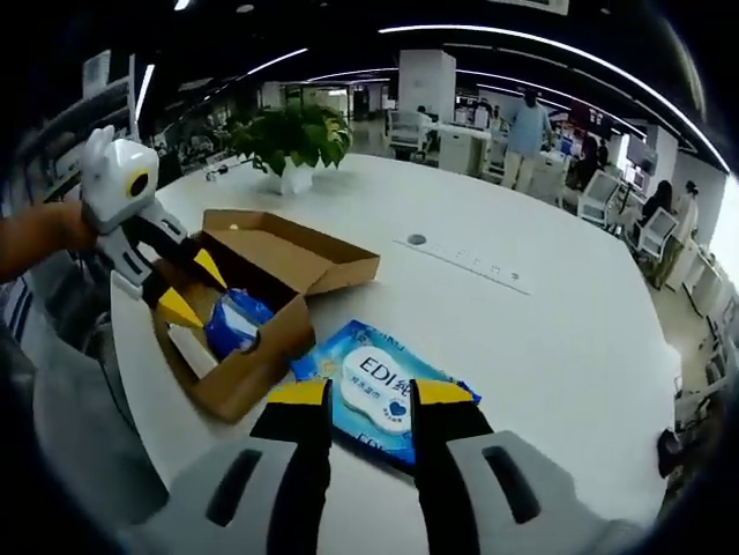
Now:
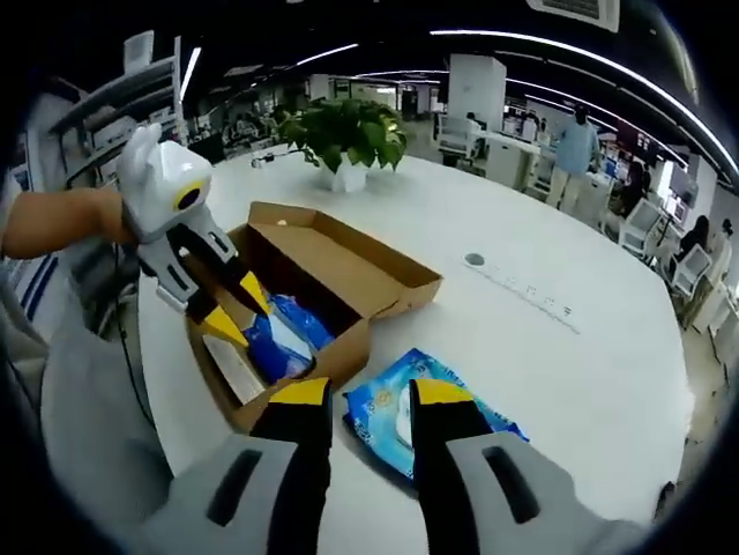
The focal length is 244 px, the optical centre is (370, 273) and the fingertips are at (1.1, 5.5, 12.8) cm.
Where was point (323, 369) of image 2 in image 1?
[268, 341]
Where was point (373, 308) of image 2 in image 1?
[307, 284]
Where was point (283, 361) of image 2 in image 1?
[236, 342]
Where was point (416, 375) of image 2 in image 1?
[358, 345]
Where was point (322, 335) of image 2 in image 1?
[270, 317]
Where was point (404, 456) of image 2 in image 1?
[354, 420]
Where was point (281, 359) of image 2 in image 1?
[234, 340]
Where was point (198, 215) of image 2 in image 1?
[150, 205]
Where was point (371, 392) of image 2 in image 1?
[315, 362]
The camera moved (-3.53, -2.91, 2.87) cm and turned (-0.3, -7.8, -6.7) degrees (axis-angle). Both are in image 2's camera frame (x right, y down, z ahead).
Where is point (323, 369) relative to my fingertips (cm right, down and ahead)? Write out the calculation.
Same point in image 1: (268, 341)
Lens distortion: small
Without the rotation = (268, 341) rotated by (0.3, 7.8, 6.7) degrees = (299, 327)
Disparity in y = 327 − 369 = -42 px
Pixels from centre = 327 − 273 = 54 px
Depth = (focal length × move down − pixels from centre × move ahead) / disparity = (244 × (-2.91) − 54 × 2.87) / (-42) = (-710.04 − 154.98) / (-42) = -865.02 / (-42) = 20.6 cm
Right of the camera ≈ -4.2 cm
Down from the camera ≈ 8.7 cm
Offset = (right, down, depth) − fingertips = (-4.2, 8.7, 20.6) − (1.1, 5.5, 12.8) = (-5.3, 3.2, 7.8) cm
Between the fingers? no
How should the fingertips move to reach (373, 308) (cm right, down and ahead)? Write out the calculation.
Same point in image 1: (307, 284)
Lens distortion: small
Without the rotation = (307, 284) rotated by (0.3, 7.8, 6.7) degrees = (341, 277)
Disparity in x = 341 − 373 = -32 px
Pixels from centre = 341 − 370 = -29 px
Depth = (focal length × move right − pixels from centre × move ahead) / disparity = (244 × (-3.53) − (-29) × 2.87) / (-32) = (-861.32 − (-83.23)) / (-32) = -778.09 / (-32) = 24.3 cm
Right of the camera = (x − centre x) × depth / focal length = (373 − 370) × 24.3 / 244 = 0.3 cm
Down from the camera = (y − centre y) × depth / focal length = (308 − 273) × 24.3 / 244 = 3.5 cm
Offset = (right, down, depth) − fingertips = (0.3, 3.5, 24.3) − (1.1, 5.5, 12.8) = (-0.8, -2.0, 11.5) cm
Between the fingers? no
